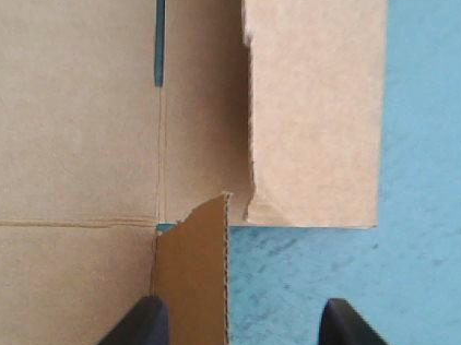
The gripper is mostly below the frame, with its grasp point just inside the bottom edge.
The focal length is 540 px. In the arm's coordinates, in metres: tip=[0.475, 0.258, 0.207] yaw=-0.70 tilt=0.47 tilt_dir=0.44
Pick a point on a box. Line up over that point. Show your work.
Box: pixel (44, 156)
Going straight down, the gripper lands at: (219, 314)
Error right in the image: about -0.061 m
Error up in the image: about 0.053 m
Image right, in the arm's axes = (cos(yaw), sin(yaw)) = (cos(-0.70), sin(-0.70)) = (0.765, -0.644)
Image up, in the arm's axes = (-sin(yaw), cos(yaw)) = (0.644, 0.765)
Move = error right * image right + error up * image up = -0.061 * (0.765, -0.644) + 0.053 * (0.644, 0.765) = (-0.013, 0.080) m
Goal = tip + move = (0.475, 0.258) + (-0.013, 0.080) = (0.462, 0.338) m
Length of the move = sqrt((-0.013)^2 + 0.080^2) = 0.081 m
Lined up before the move (within 0.02 m)? 0.081 >= 0.02, so no
